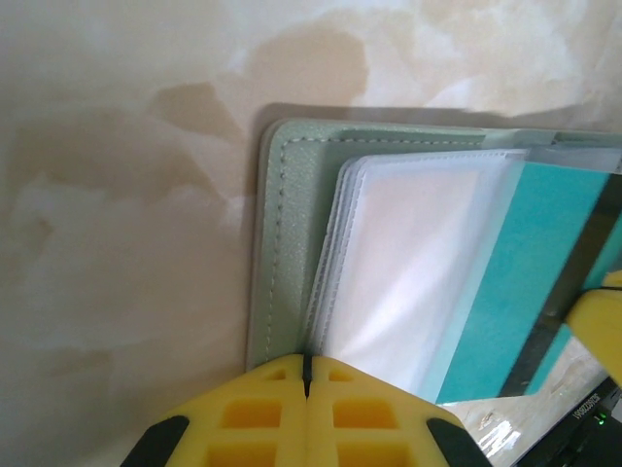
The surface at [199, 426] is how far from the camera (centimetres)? 6.1 centimetres
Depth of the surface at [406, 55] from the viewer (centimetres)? 7.7 centimetres
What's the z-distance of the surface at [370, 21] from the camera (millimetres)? 70 millimetres
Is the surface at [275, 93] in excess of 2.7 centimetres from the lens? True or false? True
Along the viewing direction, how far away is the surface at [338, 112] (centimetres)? 7.4 centimetres
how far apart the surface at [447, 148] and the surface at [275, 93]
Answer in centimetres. 4.3 centimetres
